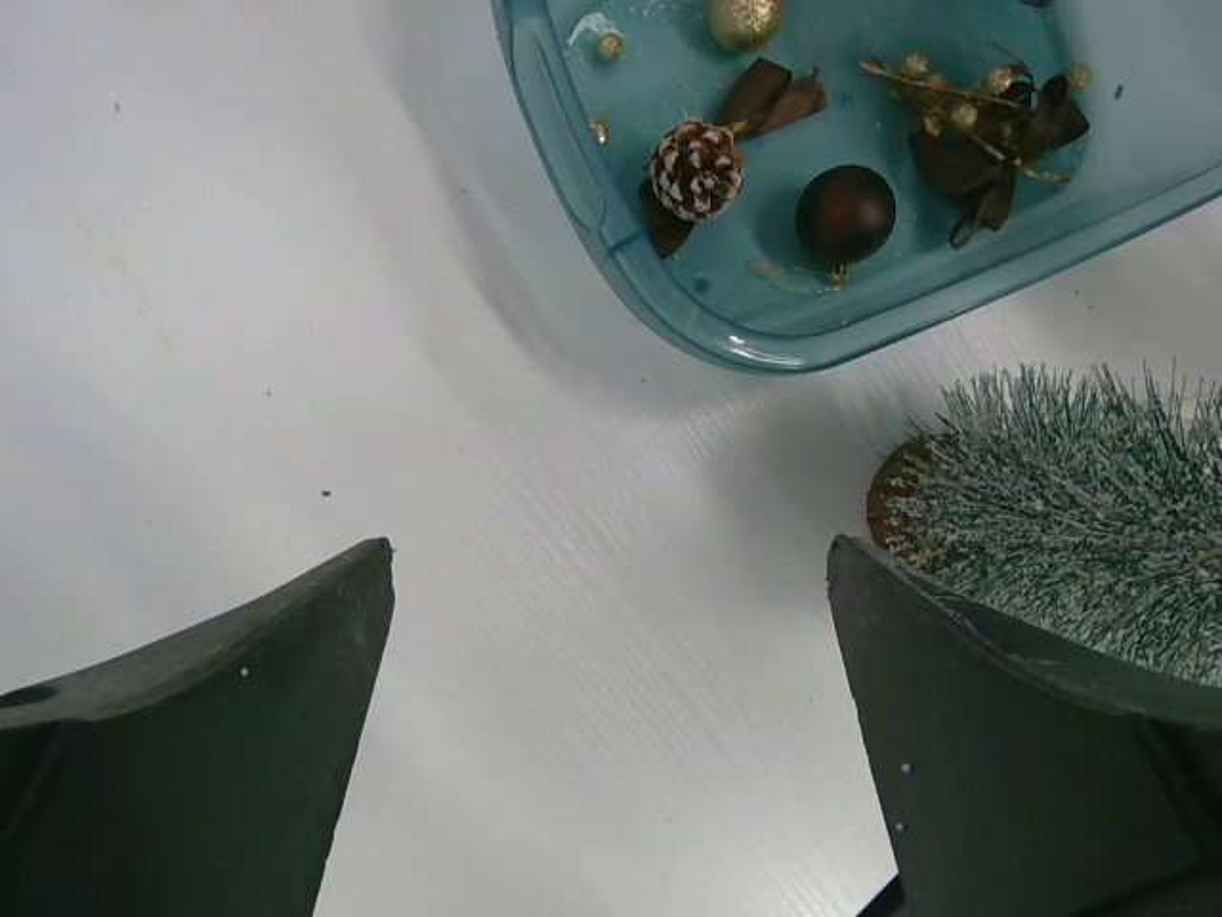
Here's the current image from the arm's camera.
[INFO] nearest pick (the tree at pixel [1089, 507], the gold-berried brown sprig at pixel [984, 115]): The tree
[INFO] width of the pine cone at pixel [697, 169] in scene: 4.4 cm
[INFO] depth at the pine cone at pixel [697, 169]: 34.3 cm
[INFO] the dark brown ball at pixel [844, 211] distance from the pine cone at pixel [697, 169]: 7.2 cm
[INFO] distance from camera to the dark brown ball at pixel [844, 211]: 35.0 cm
